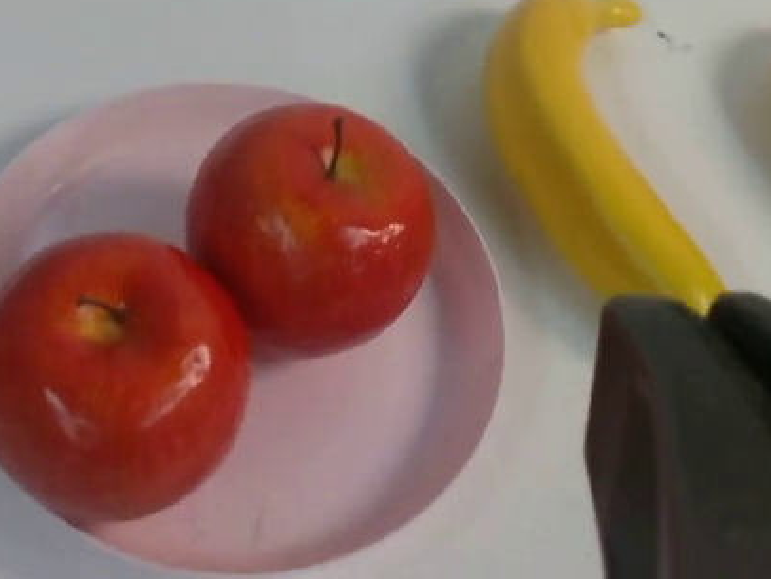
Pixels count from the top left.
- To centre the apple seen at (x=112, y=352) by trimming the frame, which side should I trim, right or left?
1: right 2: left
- 1
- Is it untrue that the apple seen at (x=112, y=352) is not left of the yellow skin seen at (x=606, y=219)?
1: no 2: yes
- 2
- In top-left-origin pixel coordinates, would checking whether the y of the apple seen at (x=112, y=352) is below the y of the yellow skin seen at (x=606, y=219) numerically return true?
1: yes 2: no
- 2
